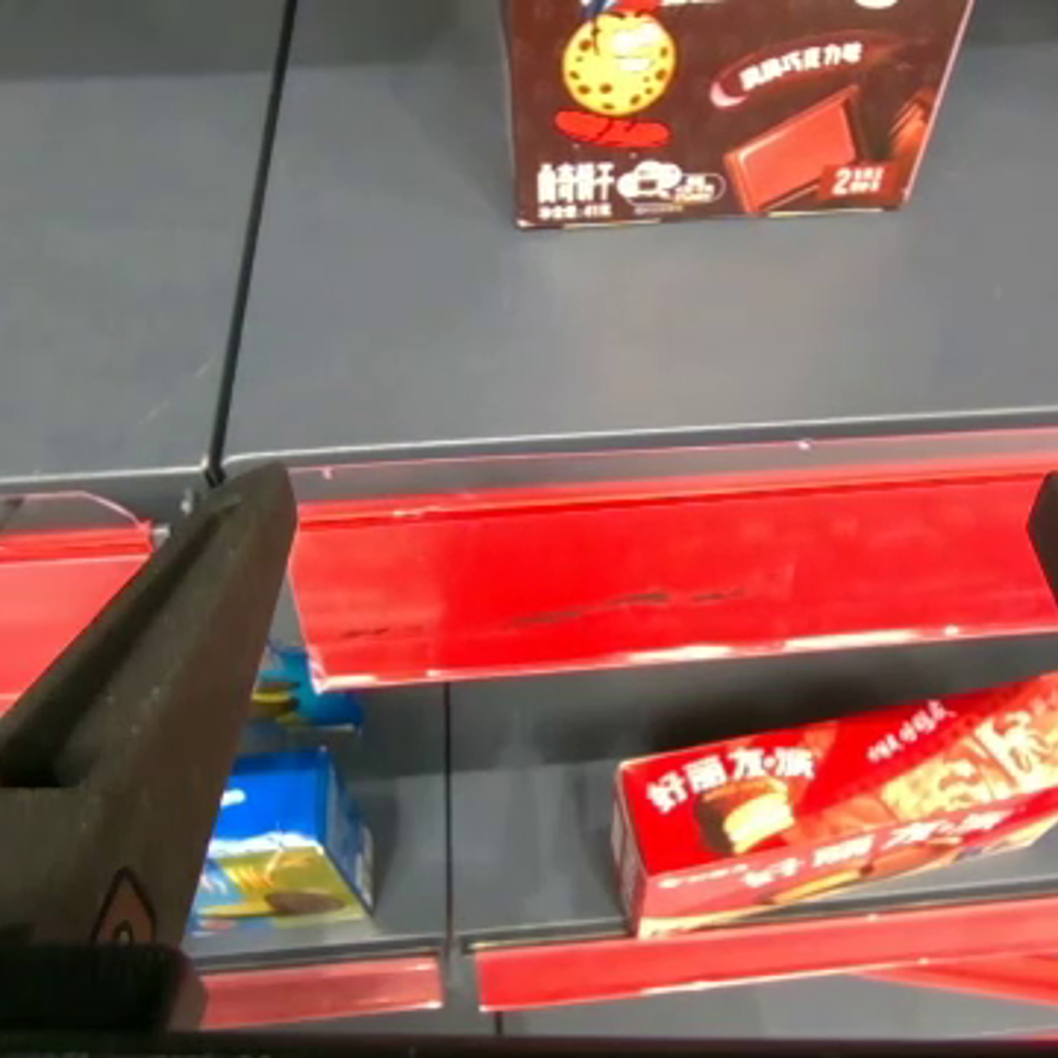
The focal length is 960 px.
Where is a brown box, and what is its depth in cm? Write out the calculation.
Position in the image: (739, 107)
Edges: (509, 114), (938, 114)
Apparent size = 938 − 509 = 429 px
True size ≈ 8.9 cm
Distance from the camera = focal length × true size / apparent size = 960 × 8.9 / 429 = 19.9 cm
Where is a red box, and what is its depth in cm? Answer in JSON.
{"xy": [871, 794], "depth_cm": 44.8}
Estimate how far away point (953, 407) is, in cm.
18.6
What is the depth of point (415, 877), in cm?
52.4
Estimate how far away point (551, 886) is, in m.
0.52
